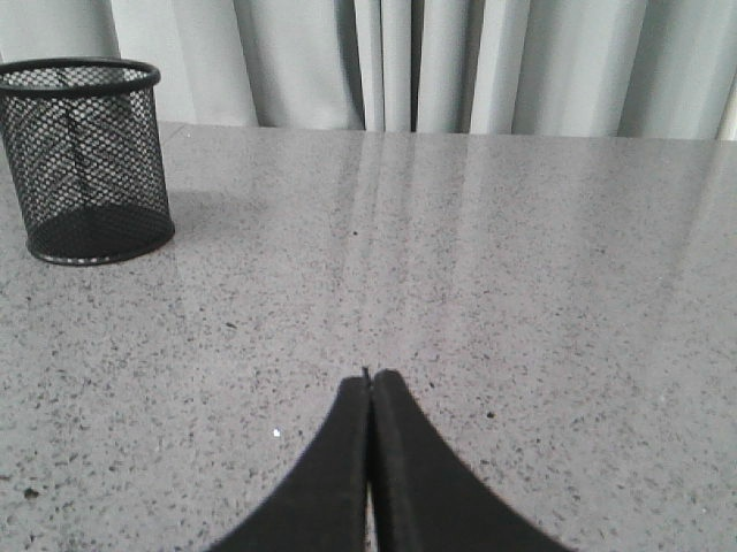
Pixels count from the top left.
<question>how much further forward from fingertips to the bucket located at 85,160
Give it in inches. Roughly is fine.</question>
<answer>8 in</answer>
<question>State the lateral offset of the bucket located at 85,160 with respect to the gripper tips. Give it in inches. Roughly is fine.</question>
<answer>6 in left</answer>
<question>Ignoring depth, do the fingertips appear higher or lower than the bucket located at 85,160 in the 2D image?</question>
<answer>lower</answer>
